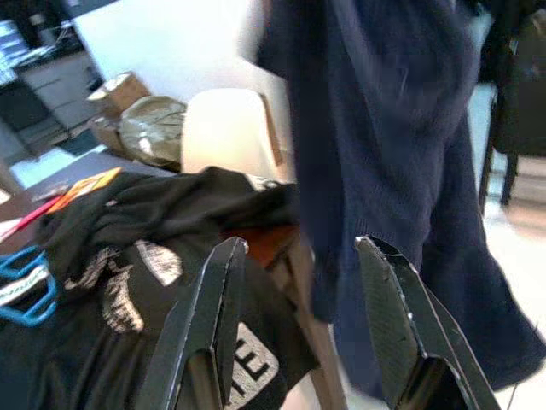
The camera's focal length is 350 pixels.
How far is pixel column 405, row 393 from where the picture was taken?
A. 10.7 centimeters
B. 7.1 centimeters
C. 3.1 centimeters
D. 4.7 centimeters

B.

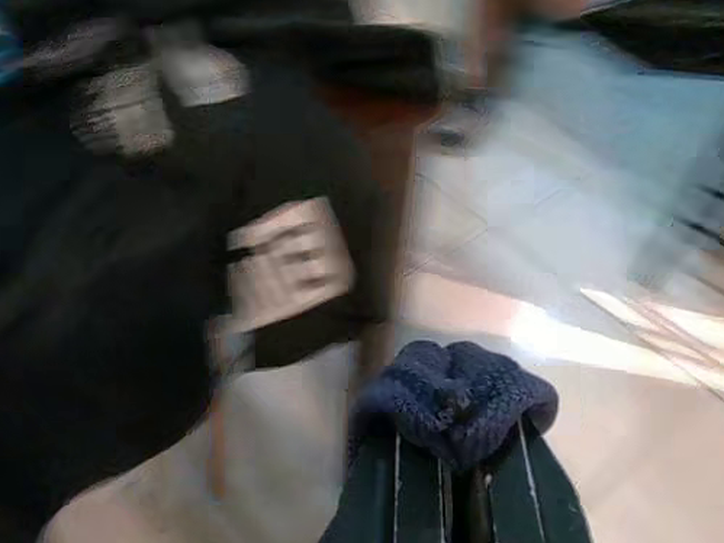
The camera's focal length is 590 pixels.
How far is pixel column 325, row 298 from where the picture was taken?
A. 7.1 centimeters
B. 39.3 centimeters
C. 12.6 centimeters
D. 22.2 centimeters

B.

